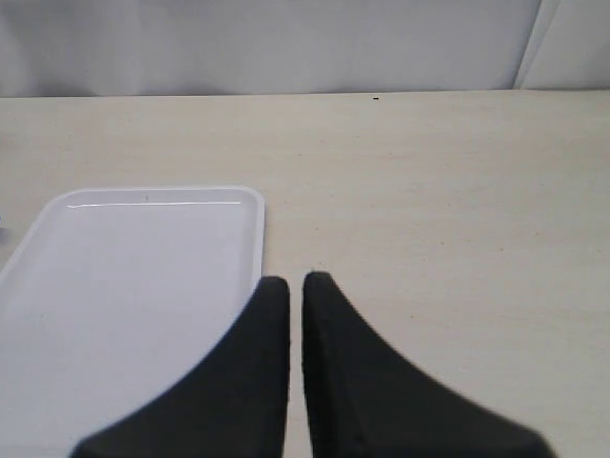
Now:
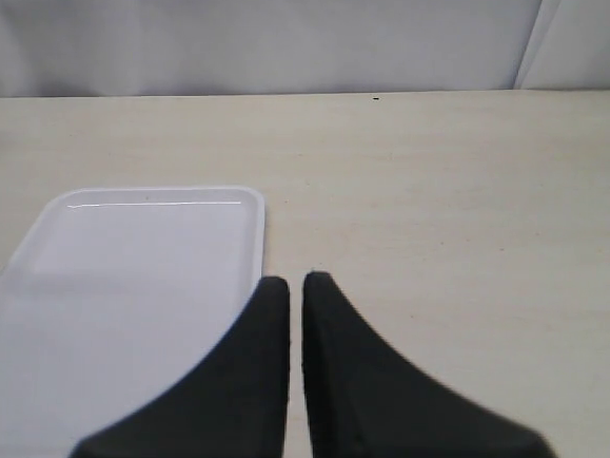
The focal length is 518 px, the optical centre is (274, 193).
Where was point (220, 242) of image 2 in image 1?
[220, 242]
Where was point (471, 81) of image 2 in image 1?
[471, 81]
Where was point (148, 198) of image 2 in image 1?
[147, 199]
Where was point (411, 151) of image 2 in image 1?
[411, 151]
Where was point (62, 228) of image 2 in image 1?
[61, 228]
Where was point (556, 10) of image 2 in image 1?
[557, 9]
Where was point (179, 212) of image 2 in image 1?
[179, 212]
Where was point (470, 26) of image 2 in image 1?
[470, 26]
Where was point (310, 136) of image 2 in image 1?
[310, 136]
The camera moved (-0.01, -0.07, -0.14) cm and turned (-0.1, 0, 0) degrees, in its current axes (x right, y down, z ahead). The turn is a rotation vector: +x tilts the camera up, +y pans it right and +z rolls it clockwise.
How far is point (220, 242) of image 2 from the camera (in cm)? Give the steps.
Match in image 1: (220, 242)
Lens distortion: small
With the camera's turn undone = (220, 242) rotated by (0.1, 0, 0) degrees = (220, 241)
Parallax in y = 241 - 242 = -1 px, too small to triangulate
Depth by eye ≈ 45.4 cm
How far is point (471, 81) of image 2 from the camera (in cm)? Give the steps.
Match in image 1: (471, 81)
Lens distortion: small
With the camera's turn undone = (471, 81) rotated by (0.1, 0, 0) degrees = (471, 80)
Parallax in y = 80 - 81 = -1 px, too small to triangulate
Depth by eye ≈ 68.7 cm
